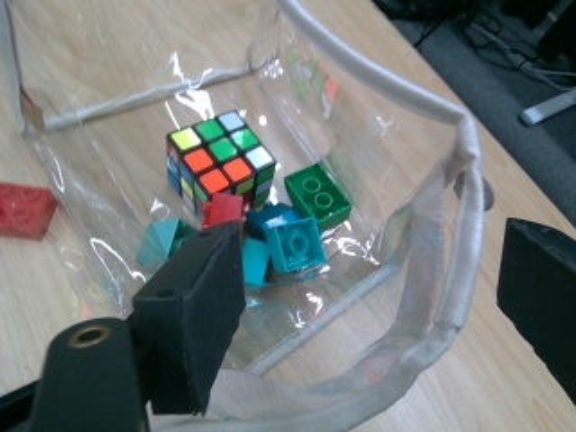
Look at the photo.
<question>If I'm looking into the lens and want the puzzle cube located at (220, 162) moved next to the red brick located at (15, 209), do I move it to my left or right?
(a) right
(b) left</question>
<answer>a</answer>
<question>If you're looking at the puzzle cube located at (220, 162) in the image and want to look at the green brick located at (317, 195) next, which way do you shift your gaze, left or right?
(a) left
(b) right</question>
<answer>b</answer>
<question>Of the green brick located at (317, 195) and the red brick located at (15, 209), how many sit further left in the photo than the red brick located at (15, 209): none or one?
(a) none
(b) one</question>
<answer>a</answer>
